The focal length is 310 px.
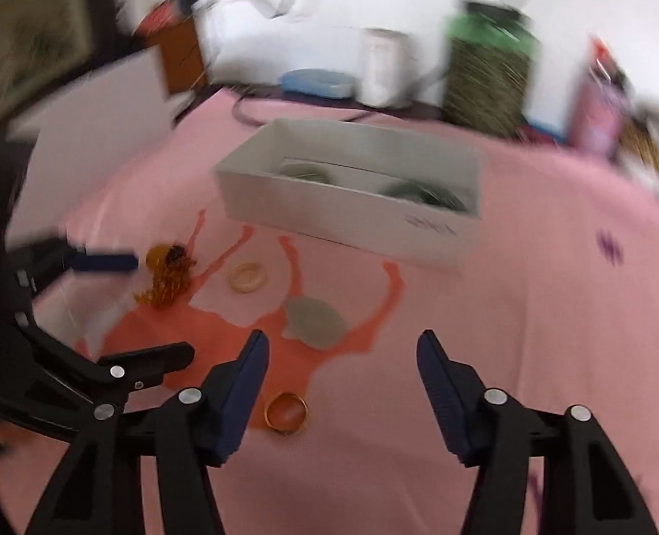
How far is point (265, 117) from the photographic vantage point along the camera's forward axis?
376 mm

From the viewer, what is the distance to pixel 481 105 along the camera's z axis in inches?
11.56

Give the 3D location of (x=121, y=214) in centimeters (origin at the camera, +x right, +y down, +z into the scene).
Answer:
(-21.3, -5.3, 25.9)

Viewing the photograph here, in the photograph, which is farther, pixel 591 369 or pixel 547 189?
pixel 547 189

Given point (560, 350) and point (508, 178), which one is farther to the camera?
point (508, 178)

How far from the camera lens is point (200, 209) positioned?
0.248 metres

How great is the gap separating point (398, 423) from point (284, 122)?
0.828 feet

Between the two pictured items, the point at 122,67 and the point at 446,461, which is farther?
the point at 122,67

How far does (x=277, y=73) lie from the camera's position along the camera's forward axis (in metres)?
0.501

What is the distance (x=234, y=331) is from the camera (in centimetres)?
16.7

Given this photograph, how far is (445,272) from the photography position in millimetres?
184

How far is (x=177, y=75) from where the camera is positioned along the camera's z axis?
5.173ft

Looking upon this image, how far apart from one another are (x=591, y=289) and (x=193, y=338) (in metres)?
0.268

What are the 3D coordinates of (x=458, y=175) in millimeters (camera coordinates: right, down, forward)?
(105, -75, 227)

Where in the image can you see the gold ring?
[286,411]

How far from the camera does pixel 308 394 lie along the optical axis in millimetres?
141

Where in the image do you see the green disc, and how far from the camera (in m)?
[314,320], 0.169 m

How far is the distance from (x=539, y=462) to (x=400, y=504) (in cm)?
7.0

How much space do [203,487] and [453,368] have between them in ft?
0.241
